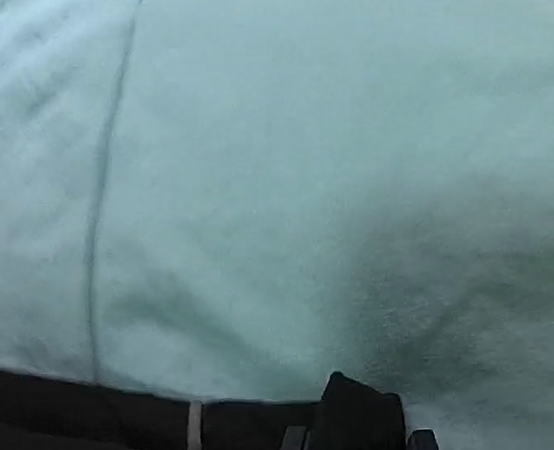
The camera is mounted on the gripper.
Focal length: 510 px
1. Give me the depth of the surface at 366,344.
That's 4.8 inches.
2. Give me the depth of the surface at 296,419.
That's 4.7 inches.
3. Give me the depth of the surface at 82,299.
That's 6.1 inches.
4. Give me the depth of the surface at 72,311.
That's 6.1 inches.
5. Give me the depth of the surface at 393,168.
That's 5.5 inches.
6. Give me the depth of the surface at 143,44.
That's 8.0 inches.
